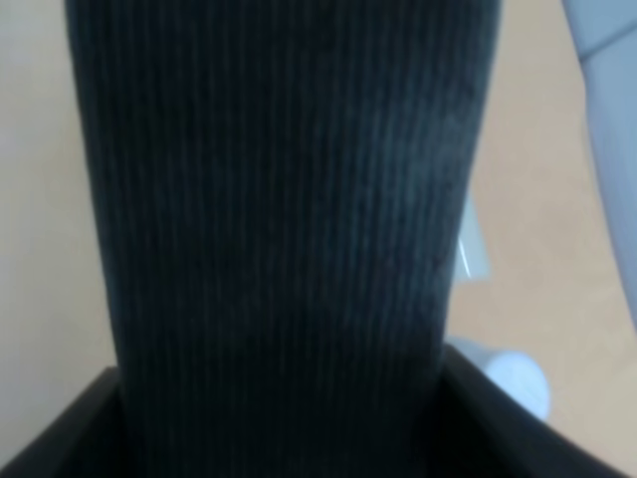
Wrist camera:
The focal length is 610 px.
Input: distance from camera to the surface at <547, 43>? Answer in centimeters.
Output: 53.3 cm
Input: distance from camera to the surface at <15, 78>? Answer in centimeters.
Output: 35.4 cm
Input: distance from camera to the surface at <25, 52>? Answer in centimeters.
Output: 35.9 cm
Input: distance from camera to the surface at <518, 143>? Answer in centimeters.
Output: 49.9 cm
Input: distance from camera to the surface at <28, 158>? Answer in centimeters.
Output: 35.1 cm
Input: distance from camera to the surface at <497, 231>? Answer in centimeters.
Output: 47.6 cm
